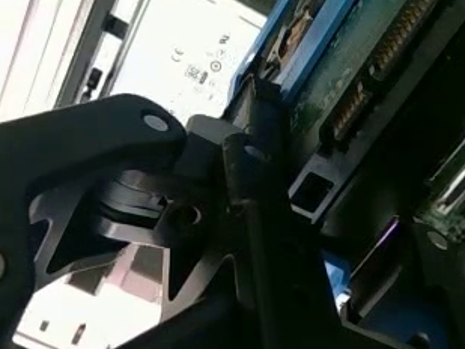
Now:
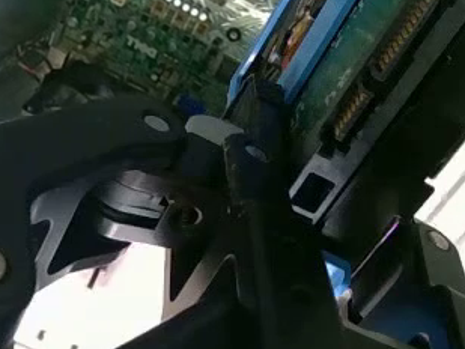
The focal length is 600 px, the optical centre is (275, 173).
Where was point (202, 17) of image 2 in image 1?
hidden
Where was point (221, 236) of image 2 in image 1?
on the gripper
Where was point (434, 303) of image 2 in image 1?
on the gripper
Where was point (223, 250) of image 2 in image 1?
on the gripper
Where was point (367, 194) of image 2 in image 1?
moved
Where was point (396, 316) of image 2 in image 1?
on the gripper
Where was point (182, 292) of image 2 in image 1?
on the gripper
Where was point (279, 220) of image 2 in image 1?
on the gripper
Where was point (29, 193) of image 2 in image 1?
on the gripper
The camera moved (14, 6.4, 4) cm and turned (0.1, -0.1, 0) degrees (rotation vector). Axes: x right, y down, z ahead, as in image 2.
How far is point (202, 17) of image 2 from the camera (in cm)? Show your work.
In image 1: hidden, so can't triangulate
Depth by eye ≈ 45.7 cm
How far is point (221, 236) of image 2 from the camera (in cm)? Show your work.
In image 1: it moves with the camera, so can't triangulate
Depth by eye ≈ 10.0 cm
